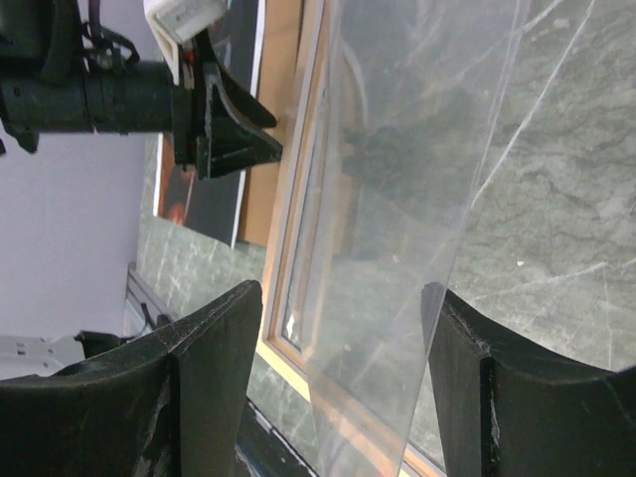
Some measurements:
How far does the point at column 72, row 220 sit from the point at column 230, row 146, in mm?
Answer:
537 mm.
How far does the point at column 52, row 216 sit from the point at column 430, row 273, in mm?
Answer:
699 mm.
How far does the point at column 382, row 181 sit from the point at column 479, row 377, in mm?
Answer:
256 mm.
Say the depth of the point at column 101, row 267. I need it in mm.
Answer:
837 mm.
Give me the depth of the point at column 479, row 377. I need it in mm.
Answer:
73 mm.
